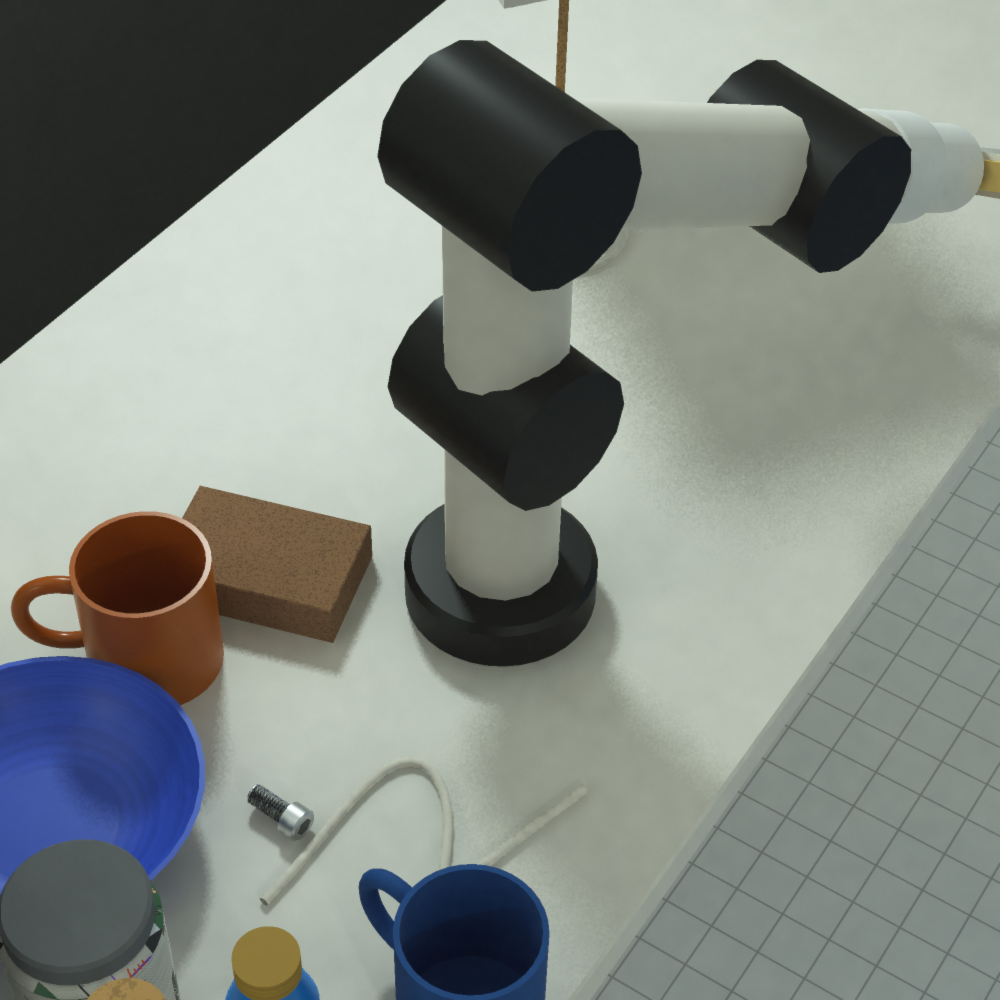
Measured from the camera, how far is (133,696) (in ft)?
3.649

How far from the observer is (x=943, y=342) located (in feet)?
4.470

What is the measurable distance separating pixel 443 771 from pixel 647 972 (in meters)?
1.039

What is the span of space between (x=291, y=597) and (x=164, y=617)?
3.79 inches

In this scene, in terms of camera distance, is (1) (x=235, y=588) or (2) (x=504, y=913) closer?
(2) (x=504, y=913)

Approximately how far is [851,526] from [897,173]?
23.0cm

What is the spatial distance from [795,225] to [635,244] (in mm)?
330

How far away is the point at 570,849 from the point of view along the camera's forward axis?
1.086 m

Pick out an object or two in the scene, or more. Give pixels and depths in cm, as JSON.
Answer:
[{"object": "bolt", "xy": [282, 812], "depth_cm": 108.3}]

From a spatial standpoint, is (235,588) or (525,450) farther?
(235,588)

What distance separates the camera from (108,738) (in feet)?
3.663

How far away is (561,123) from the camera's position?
3.031ft

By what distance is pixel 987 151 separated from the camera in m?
1.331

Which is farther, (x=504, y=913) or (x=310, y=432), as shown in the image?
(x=310, y=432)

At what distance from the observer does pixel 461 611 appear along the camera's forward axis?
1151mm

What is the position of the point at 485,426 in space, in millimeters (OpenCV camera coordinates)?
(-7, -38, 1039)

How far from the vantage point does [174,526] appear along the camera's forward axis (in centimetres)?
113.6

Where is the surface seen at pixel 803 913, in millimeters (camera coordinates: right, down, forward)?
(318, 434, 2135)
